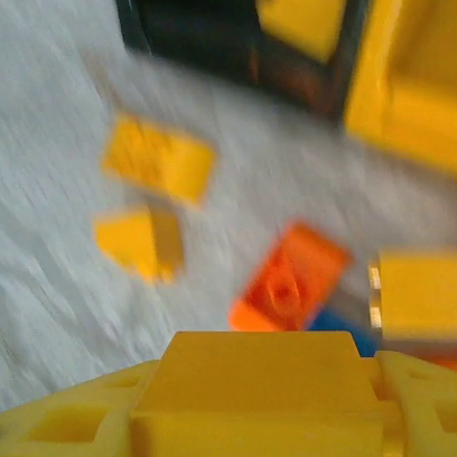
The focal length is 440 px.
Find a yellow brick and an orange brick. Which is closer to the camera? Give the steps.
Yellow brick: at (159, 159), depth ≈ 22.2 cm
Orange brick: at (294, 282), depth ≈ 19.6 cm
Compare the depths: 19.6 < 22.2
Closer: orange brick
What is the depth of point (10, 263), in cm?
26.0
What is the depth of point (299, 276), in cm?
19.6
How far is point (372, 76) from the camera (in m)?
0.166
